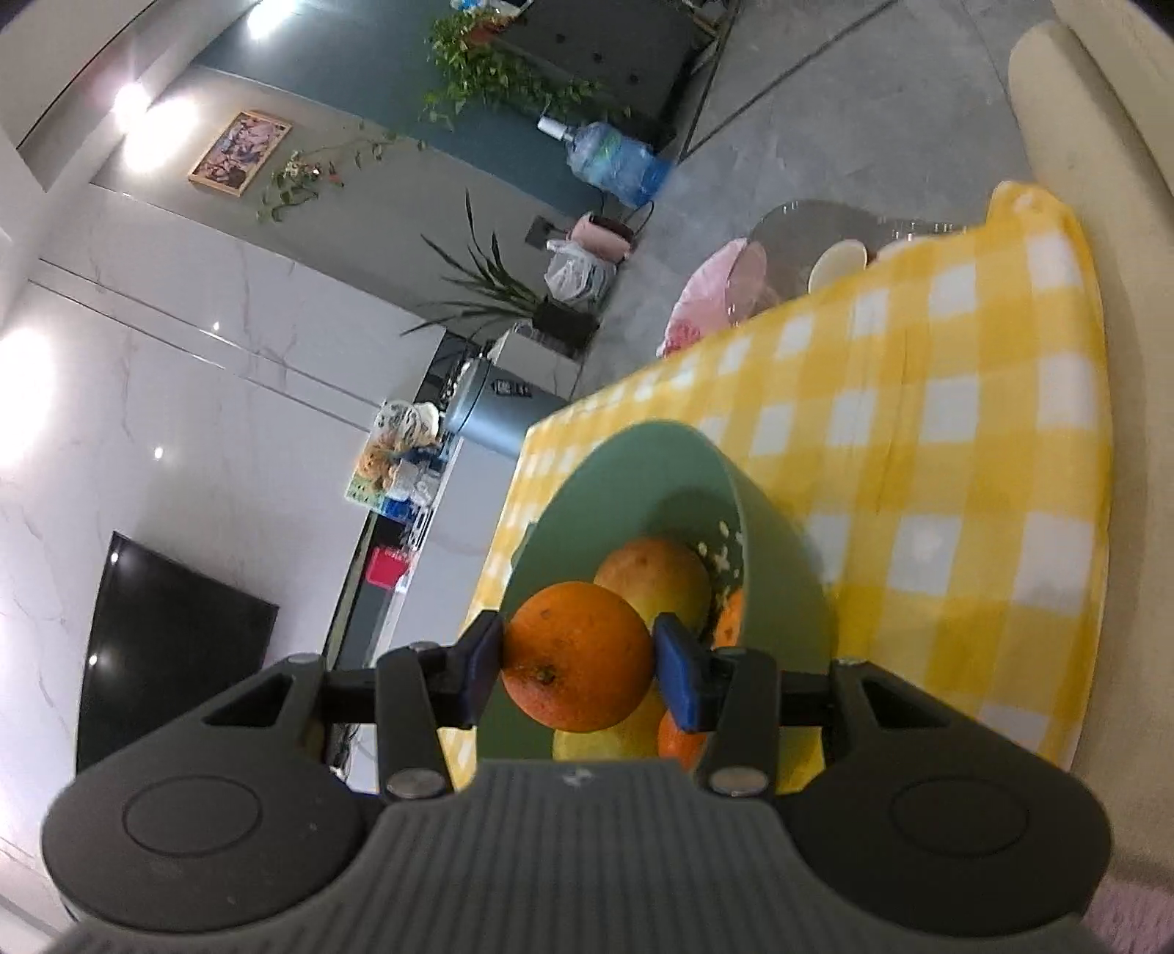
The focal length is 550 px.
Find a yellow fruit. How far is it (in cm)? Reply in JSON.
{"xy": [658, 574], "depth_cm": 24.2}
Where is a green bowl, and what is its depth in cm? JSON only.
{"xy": [658, 478], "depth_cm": 26.4}
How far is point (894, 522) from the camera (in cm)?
18.9
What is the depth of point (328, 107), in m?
1.770
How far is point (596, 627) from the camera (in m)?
0.124
